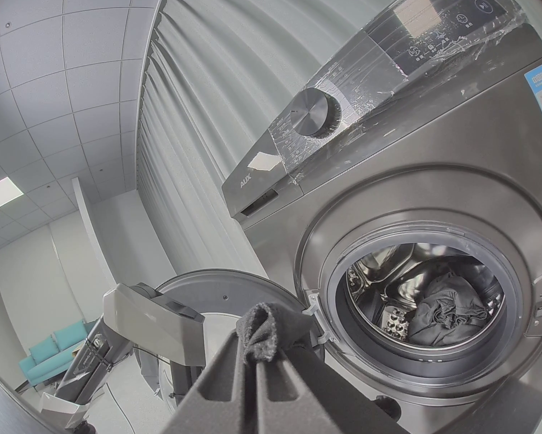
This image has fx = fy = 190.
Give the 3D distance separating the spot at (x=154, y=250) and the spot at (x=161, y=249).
Estimated: 155 mm.
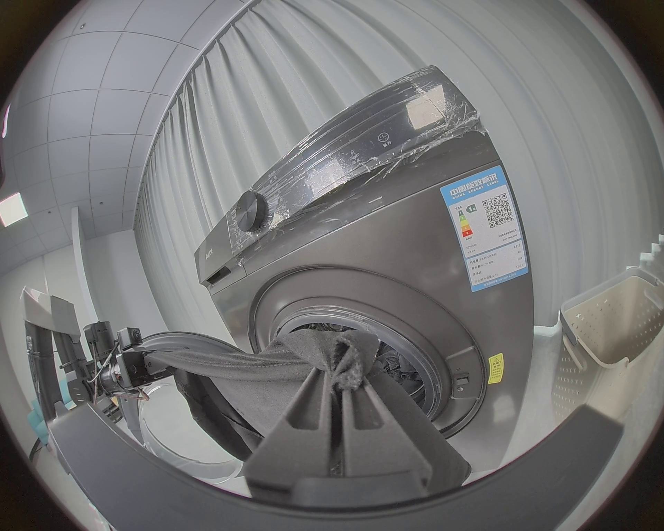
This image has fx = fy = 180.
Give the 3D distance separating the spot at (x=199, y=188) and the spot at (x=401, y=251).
Estimated: 1545 mm.
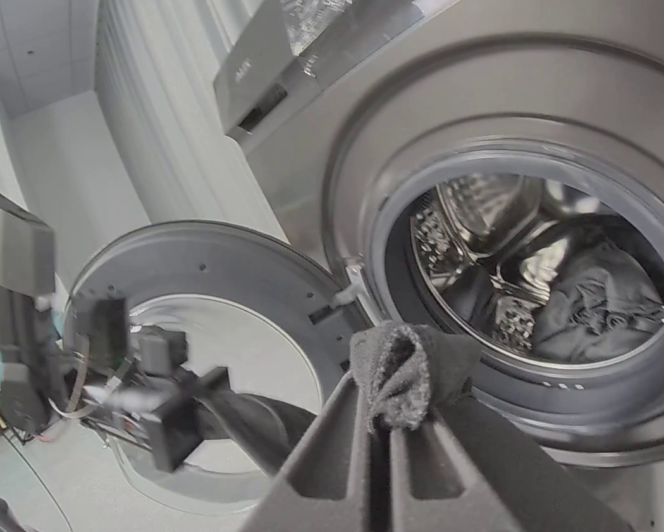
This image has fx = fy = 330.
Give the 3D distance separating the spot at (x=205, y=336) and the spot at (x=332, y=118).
Estimated: 306 mm.
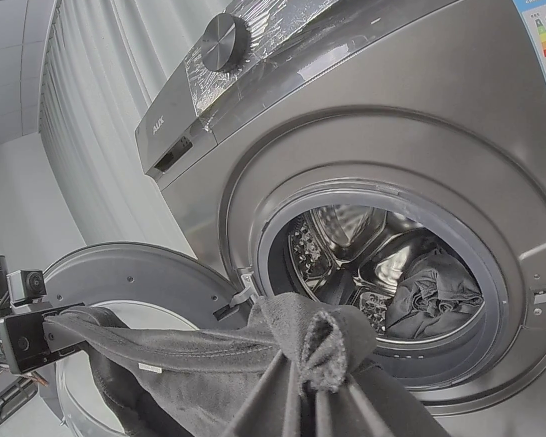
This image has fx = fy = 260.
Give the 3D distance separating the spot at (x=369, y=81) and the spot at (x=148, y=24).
Estimated: 1344 mm.
